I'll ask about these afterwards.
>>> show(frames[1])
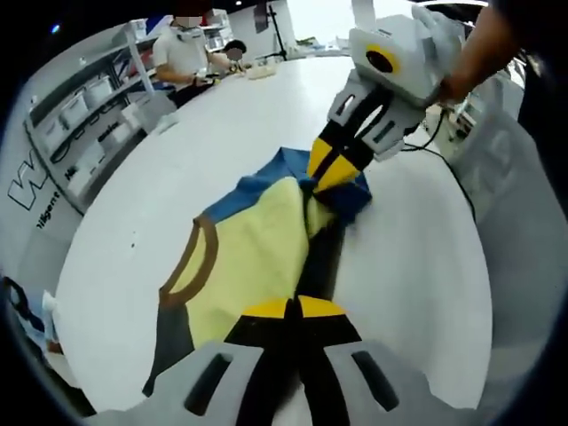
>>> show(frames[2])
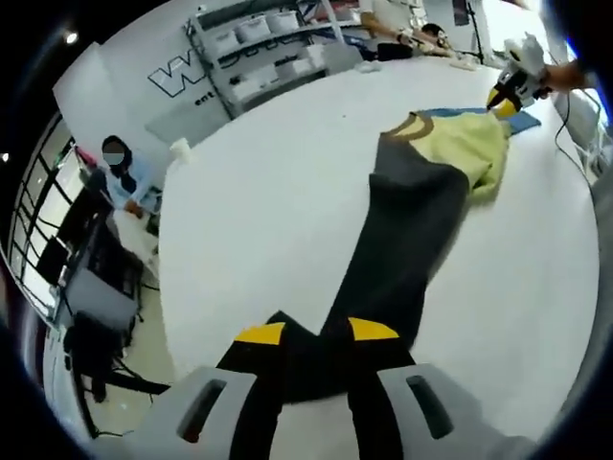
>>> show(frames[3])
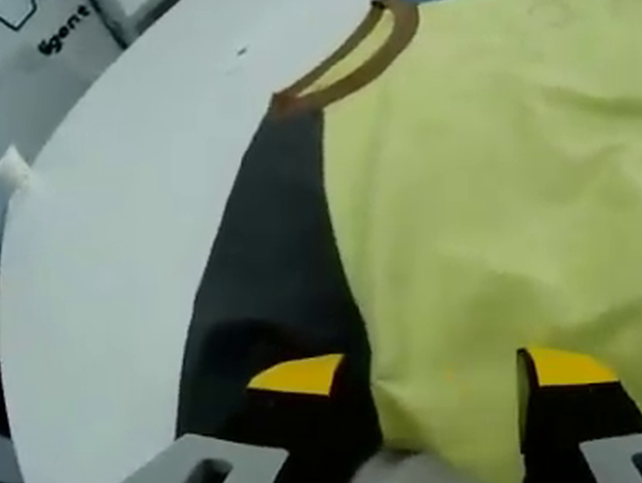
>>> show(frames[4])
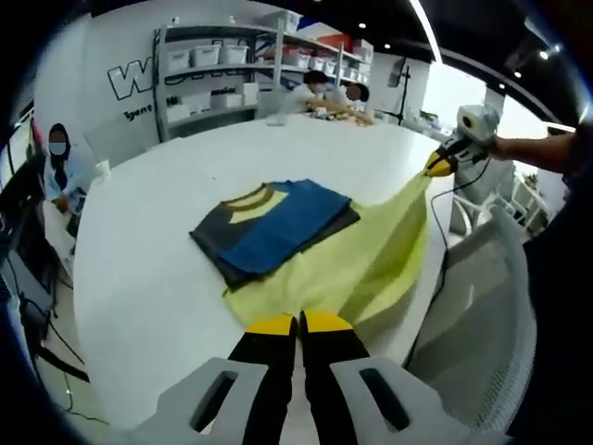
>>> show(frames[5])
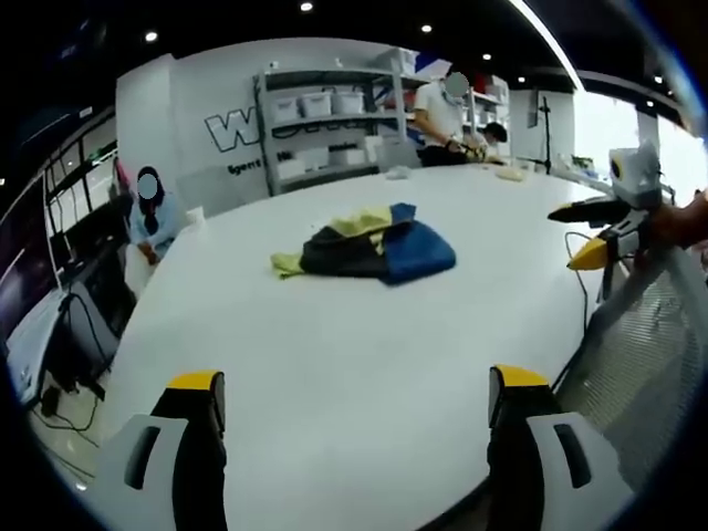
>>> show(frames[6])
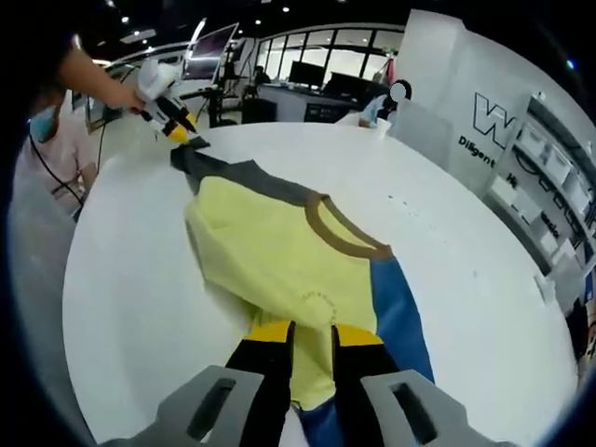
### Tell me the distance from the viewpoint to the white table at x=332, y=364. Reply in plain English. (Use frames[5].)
Measured from the camera, the white table at x=332, y=364 is 226 millimetres away.

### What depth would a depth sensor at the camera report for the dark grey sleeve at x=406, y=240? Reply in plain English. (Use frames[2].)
The distance between the lens and the dark grey sleeve at x=406, y=240 is 170 millimetres.

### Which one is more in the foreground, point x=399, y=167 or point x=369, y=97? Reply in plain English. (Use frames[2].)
Between point x=399, y=167 and point x=369, y=97, the one more in the foreground is point x=399, y=167.

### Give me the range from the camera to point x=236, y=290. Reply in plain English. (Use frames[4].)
The depth of point x=236, y=290 is 266 millimetres.

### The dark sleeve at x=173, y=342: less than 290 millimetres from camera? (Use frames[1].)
Yes

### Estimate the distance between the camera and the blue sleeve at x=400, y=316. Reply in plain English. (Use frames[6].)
The range from the camera to the blue sleeve at x=400, y=316 is 181 millimetres.

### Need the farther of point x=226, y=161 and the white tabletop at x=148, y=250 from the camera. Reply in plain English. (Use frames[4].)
In terms of distance to the camera, between point x=226, y=161 and the white tabletop at x=148, y=250 the larger belongs to point x=226, y=161.

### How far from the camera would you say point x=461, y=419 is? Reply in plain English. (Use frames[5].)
From the lens, point x=461, y=419 is about 153 millimetres away.

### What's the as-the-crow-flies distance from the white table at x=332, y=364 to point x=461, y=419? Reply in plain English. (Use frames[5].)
Measured in 3D, the distance from the white table at x=332, y=364 to point x=461, y=419 is 138 millimetres.

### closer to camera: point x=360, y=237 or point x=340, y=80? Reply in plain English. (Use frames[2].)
Of point x=360, y=237 and point x=340, y=80, the one in front from the camera's view is point x=360, y=237.

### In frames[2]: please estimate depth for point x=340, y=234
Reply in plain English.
The range from the camera to point x=340, y=234 is 212 millimetres.

